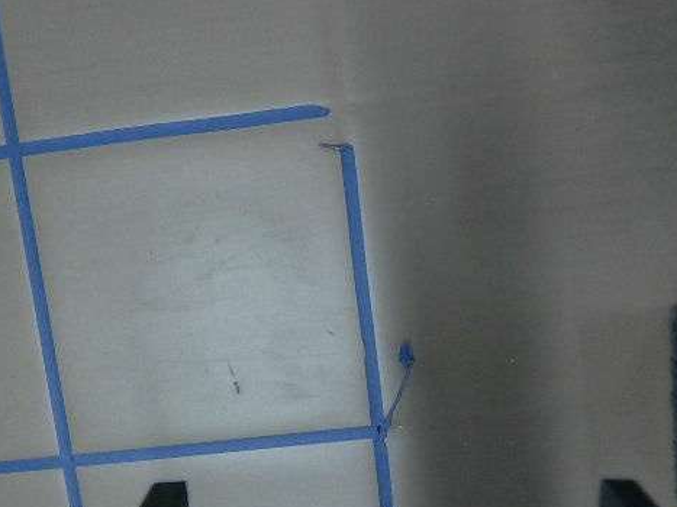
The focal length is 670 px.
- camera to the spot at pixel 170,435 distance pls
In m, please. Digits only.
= 0.511
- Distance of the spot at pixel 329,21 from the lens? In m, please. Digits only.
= 0.467
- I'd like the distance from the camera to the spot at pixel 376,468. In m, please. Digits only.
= 0.504
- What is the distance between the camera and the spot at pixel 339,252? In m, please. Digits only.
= 0.487
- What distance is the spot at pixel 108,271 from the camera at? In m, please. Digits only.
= 0.499
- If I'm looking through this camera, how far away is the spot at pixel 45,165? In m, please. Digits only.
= 0.492
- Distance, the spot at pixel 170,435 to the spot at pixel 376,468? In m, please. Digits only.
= 0.158
